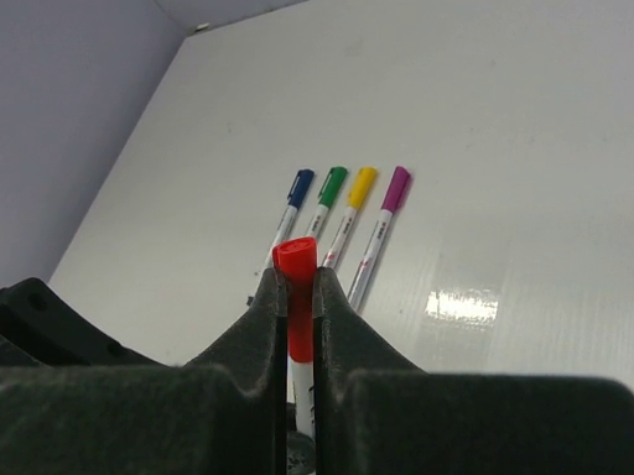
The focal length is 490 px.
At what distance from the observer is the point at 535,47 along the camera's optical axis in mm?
400

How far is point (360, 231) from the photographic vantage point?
0.404m

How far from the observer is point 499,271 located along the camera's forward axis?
32.6cm

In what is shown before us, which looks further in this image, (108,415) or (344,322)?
(344,322)

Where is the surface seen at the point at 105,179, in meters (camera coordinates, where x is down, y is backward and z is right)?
(-0.089, -0.739, -0.326)

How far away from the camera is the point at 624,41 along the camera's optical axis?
1.176 feet

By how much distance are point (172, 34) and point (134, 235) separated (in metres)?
0.414

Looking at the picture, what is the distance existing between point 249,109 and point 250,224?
0.177m

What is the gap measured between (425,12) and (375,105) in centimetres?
12.1

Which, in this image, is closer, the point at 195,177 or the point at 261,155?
the point at 261,155

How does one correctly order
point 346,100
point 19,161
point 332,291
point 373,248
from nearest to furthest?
1. point 332,291
2. point 373,248
3. point 346,100
4. point 19,161

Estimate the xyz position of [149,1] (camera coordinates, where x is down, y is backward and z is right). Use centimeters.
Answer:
(-38.6, -77.7, -27.5)

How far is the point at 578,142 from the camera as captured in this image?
0.340 meters

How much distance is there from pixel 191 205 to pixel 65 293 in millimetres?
218

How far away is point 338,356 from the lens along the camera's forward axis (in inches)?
3.22

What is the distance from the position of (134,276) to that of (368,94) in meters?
0.325

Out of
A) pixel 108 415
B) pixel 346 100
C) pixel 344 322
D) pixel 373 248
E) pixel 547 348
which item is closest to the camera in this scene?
pixel 108 415

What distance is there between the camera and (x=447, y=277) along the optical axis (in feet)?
1.128

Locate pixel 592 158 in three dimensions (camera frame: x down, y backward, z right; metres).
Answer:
(-0.053, -0.329, 0.186)

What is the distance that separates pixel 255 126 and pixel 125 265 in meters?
0.224

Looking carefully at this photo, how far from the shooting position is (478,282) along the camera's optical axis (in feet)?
1.084

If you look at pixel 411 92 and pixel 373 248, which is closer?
pixel 373 248

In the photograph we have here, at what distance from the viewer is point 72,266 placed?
637 mm
